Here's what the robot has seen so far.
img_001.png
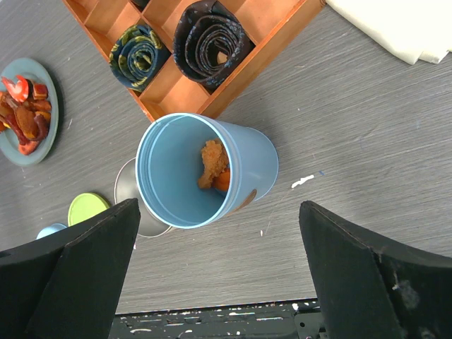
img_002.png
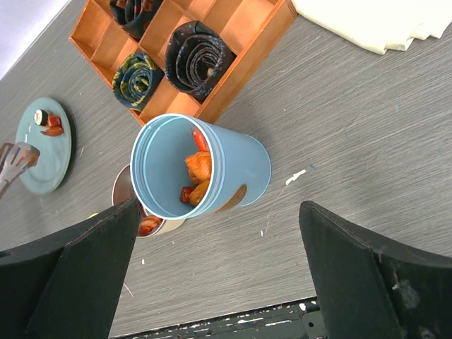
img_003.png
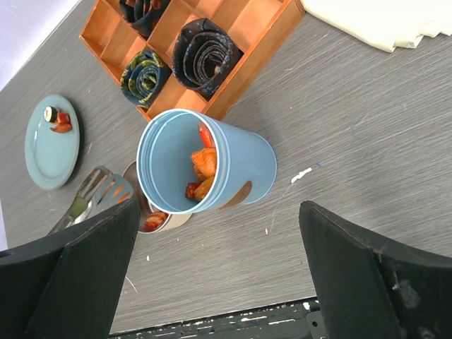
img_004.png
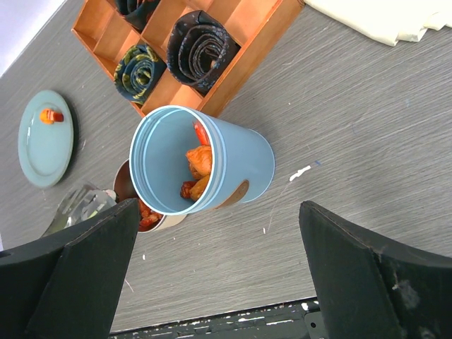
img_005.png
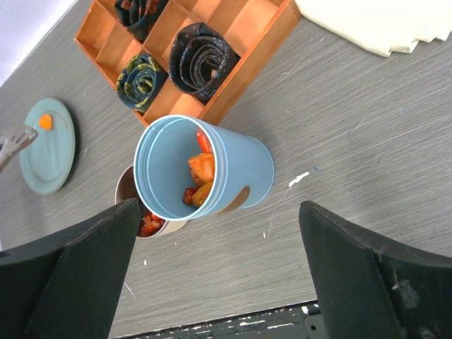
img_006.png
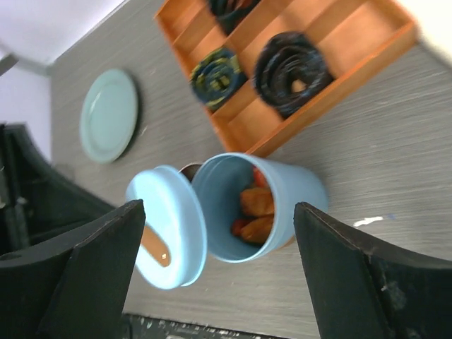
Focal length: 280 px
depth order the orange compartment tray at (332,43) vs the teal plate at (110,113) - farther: the teal plate
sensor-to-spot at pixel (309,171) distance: 37.3 centimeters
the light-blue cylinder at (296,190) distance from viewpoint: 27.8 centimeters
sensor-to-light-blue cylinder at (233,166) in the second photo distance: 27.9 centimeters
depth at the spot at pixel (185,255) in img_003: 45.6 centimeters
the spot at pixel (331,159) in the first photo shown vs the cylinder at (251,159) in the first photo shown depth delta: 7.0 centimeters
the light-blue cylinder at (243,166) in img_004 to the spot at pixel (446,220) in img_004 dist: 21.5 centimeters
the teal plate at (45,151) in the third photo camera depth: 65.4 centimeters
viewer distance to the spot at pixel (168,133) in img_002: 31.2 centimeters
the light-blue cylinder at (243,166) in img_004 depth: 28.8 centimeters
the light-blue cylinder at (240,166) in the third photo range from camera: 28.2 centimeters
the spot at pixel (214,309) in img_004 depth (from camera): 41.8 centimeters
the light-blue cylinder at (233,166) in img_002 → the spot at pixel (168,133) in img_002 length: 8.7 centimeters
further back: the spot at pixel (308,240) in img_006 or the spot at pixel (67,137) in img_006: the spot at pixel (67,137) in img_006
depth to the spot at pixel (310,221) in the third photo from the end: 13.0 centimeters
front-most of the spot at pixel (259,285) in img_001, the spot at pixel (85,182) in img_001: the spot at pixel (259,285) in img_001
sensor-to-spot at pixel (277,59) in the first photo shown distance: 36.0 centimeters
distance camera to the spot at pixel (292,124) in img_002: 36.9 centimeters
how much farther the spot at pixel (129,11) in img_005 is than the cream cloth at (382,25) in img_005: 14.3 centimeters
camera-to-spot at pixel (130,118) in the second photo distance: 51.3 centimeters
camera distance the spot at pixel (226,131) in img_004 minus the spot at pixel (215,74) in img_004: -8.2 centimeters
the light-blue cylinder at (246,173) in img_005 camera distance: 30.1 centimeters
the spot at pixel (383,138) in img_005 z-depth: 31.9 centimeters
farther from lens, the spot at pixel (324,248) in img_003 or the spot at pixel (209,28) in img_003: the spot at pixel (209,28) in img_003
